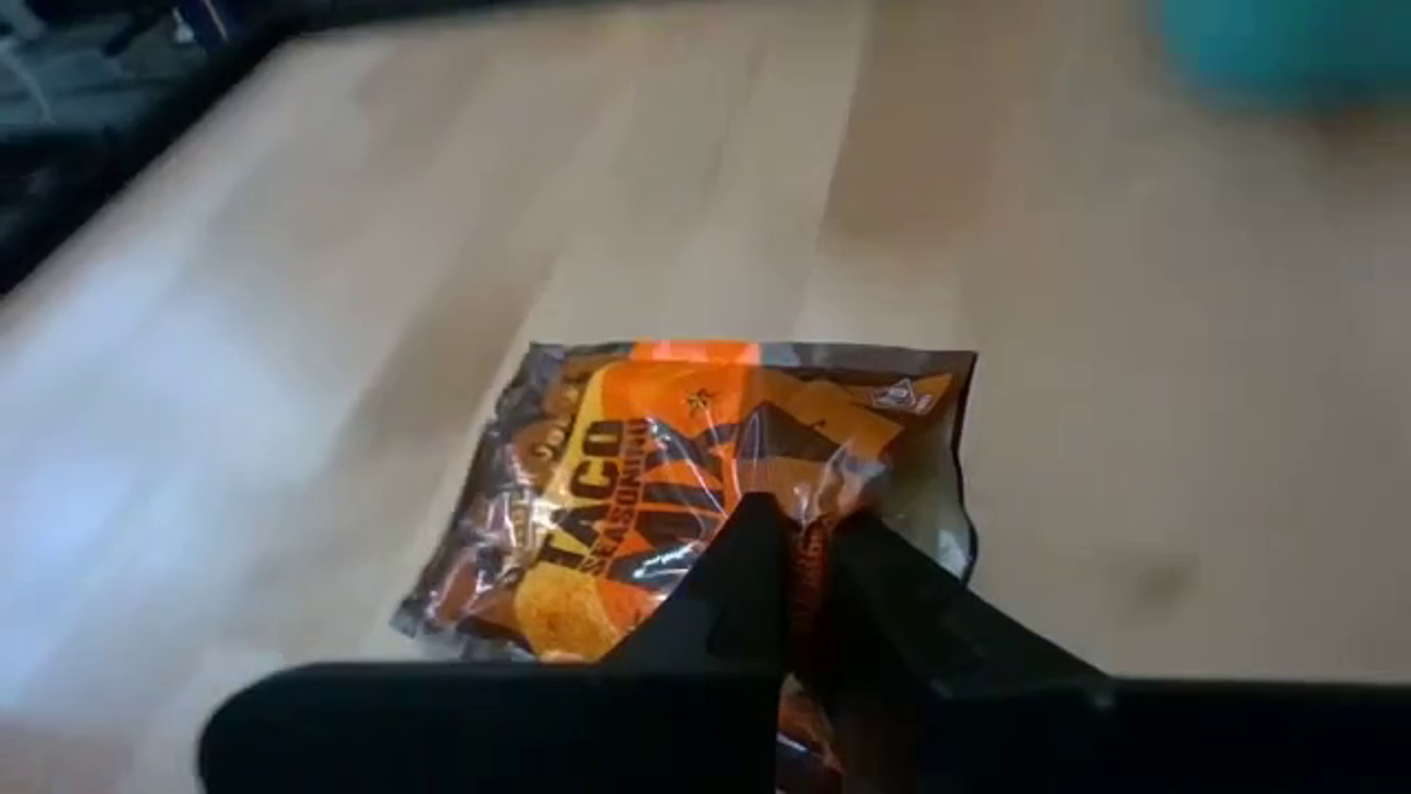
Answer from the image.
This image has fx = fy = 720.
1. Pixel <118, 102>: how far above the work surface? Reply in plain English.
Measured up from the work surface, pixel <118, 102> is at 0.8 in.
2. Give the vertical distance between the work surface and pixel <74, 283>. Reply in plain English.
Pixel <74, 283> is 0.0 in above the work surface.
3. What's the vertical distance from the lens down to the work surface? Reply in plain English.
The camera is 6.1 in above the work surface.
